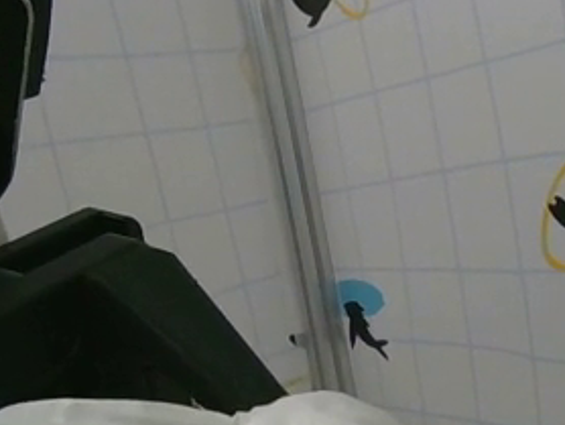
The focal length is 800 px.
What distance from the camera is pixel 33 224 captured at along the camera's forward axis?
0.732 metres

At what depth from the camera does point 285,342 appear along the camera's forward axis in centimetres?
88.1

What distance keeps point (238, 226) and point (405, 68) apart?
9.59 inches

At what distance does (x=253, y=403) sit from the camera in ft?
0.449

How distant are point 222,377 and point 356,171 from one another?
0.696 metres

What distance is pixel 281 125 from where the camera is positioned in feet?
2.843

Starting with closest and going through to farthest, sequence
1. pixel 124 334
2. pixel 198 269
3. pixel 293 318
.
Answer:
pixel 124 334, pixel 198 269, pixel 293 318

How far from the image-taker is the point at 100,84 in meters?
0.778

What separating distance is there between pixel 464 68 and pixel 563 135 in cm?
11.5

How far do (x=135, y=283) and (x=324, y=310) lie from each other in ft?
2.412

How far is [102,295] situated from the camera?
15.6 cm

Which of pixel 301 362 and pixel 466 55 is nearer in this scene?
pixel 466 55

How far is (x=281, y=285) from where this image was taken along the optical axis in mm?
882

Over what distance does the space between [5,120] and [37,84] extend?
1.5cm

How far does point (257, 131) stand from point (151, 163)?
130 millimetres

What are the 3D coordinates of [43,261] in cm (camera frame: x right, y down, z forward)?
(-5.1, 1.1, 17.8)

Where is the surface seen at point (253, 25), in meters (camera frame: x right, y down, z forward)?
(-0.029, -0.195, 0.867)

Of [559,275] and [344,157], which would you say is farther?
[344,157]

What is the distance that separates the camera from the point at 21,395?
0.149 metres

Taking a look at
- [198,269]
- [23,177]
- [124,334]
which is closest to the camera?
[124,334]

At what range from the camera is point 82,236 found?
0.608 feet

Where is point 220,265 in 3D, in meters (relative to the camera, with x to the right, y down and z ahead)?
(-0.063, 0.056, 0.838)
